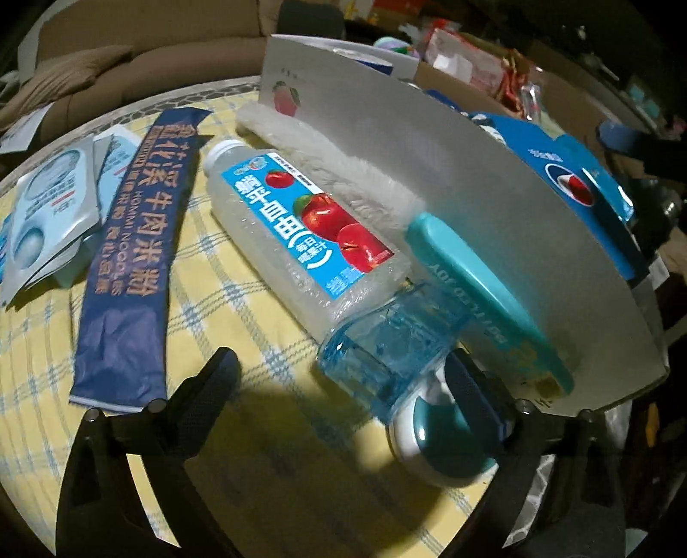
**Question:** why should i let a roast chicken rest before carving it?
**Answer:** resting lets the juices settle back into the meat so it stays moist when you cut it.

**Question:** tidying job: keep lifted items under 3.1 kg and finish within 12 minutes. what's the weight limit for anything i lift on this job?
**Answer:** lifted items need to stay under 3.1 kg.

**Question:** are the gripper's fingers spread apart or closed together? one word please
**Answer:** apart

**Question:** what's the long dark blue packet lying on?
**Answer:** it's lying on a yellow plaid tablecloth.

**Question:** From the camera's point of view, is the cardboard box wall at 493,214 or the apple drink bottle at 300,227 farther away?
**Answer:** the apple drink bottle

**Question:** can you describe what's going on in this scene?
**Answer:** a black gripper is reaching over a cluttered table, with a packet, a drink bottle, a clear blue piece and a teal-handled item near a white box. there are more packages behind the box, and a brown sofa sits in the background.

